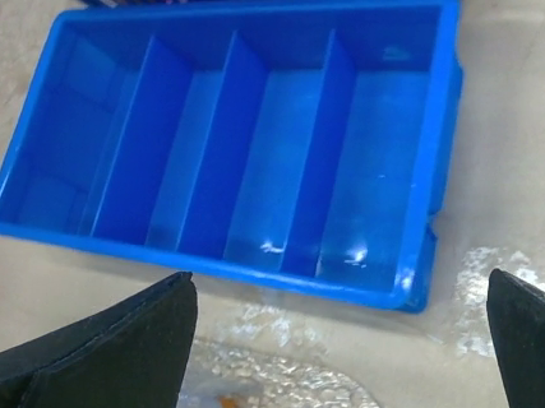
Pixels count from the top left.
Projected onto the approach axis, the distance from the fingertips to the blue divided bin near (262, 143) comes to 23.7 cm.
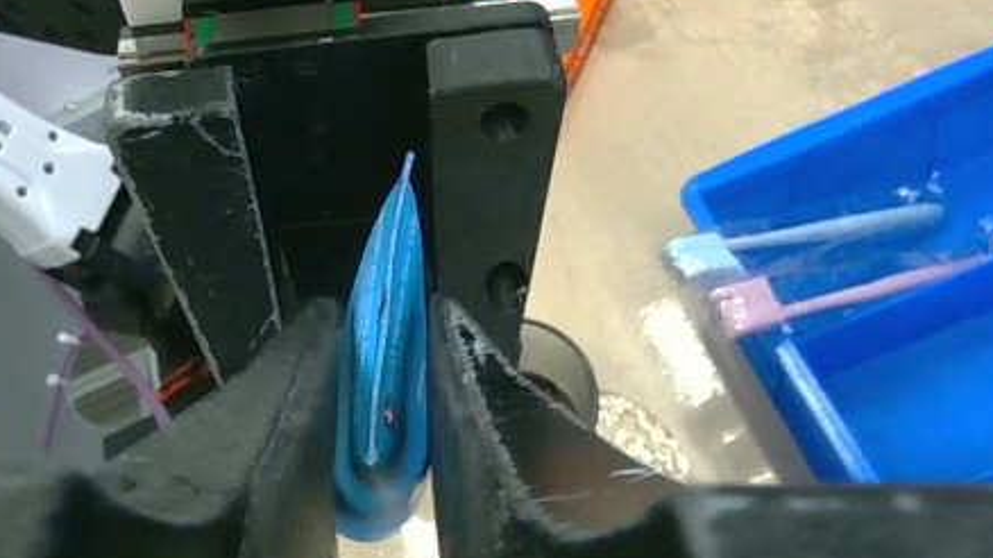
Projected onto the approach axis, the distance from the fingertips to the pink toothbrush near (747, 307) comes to 12.8 cm.
